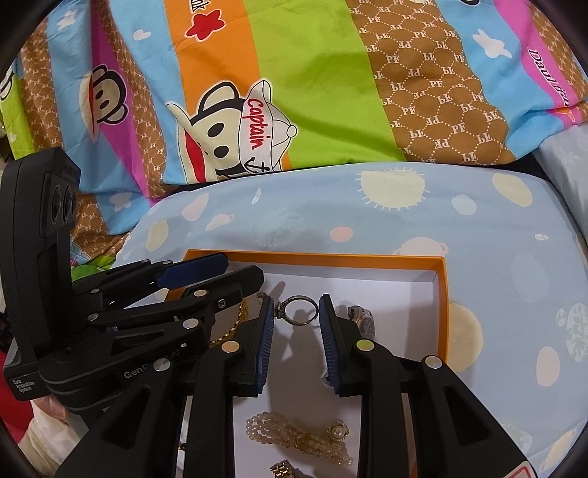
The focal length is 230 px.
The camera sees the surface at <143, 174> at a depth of 0.421 m.
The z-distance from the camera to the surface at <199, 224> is 0.259 m.
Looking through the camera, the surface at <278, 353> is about 0.147 m away.
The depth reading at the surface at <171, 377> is 0.061 m.
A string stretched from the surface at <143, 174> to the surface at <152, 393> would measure 0.526 m.
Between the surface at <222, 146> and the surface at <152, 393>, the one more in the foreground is the surface at <152, 393>.
